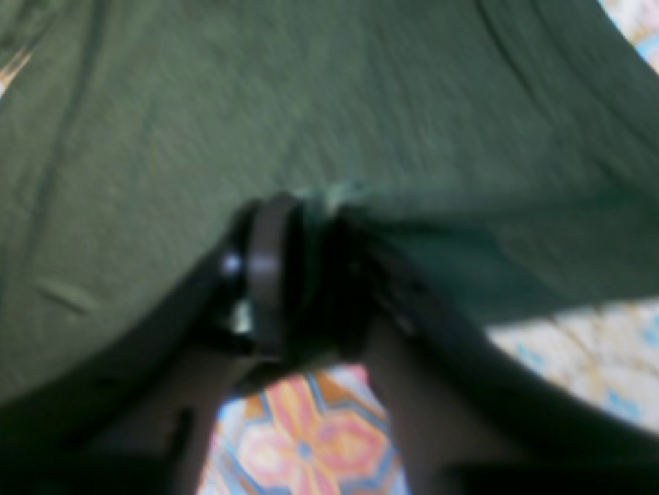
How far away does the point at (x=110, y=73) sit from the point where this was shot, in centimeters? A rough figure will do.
27 cm
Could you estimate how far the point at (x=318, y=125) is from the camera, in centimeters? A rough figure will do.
19 cm
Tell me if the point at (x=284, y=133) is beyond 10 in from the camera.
nope
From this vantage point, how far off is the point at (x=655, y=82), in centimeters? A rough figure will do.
13 cm
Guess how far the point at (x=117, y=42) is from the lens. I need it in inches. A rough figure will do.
11 in
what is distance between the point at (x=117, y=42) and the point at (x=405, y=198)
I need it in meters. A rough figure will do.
0.26 m
